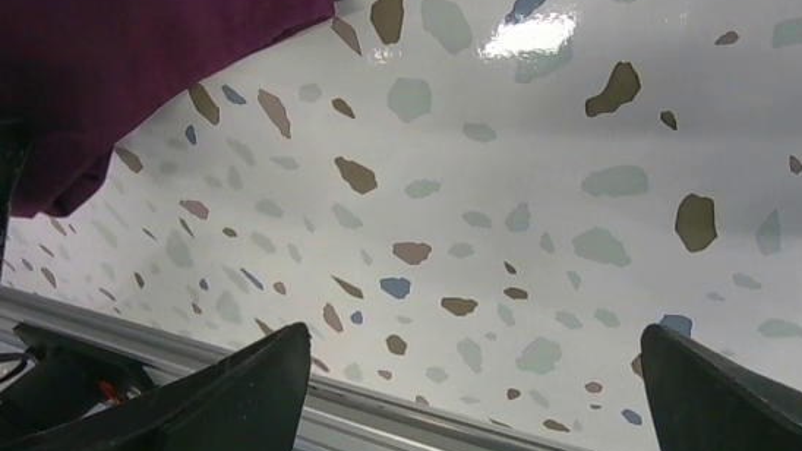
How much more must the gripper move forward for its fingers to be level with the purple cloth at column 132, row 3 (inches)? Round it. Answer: approximately 5 inches
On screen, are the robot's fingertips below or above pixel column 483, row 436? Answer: above
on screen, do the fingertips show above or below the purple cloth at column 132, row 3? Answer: below
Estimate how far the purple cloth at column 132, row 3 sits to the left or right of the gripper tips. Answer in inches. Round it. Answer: 5 inches left
